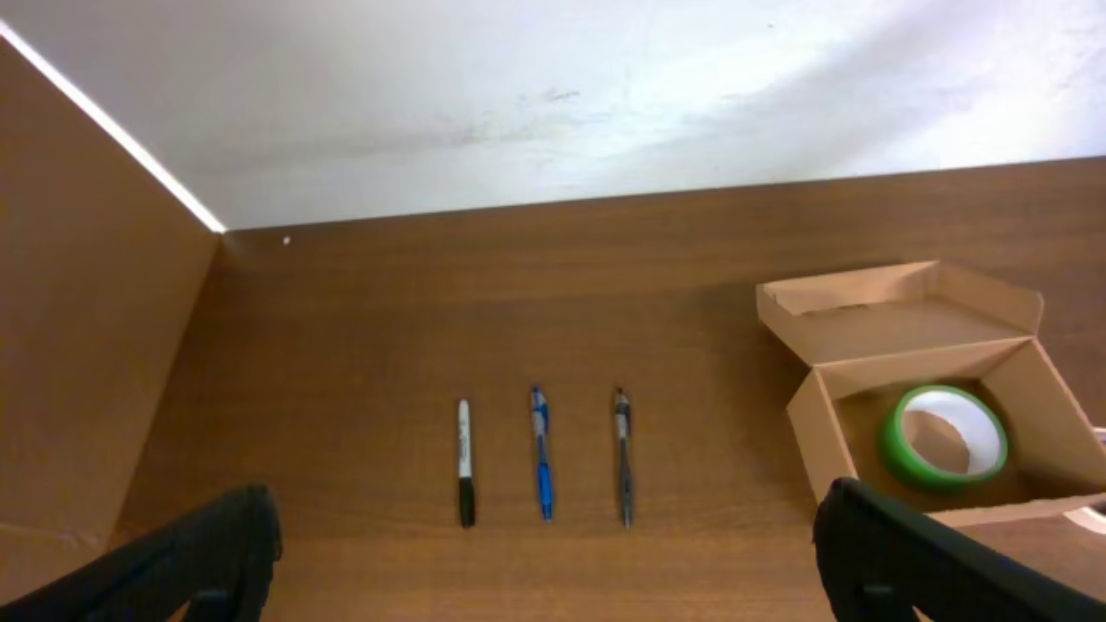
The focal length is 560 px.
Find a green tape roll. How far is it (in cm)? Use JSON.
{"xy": [939, 399], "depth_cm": 53.2}
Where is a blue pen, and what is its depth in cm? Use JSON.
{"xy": [540, 405], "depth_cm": 61.3}
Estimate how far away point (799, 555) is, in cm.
51.3
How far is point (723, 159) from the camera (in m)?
0.698
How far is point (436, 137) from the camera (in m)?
0.663
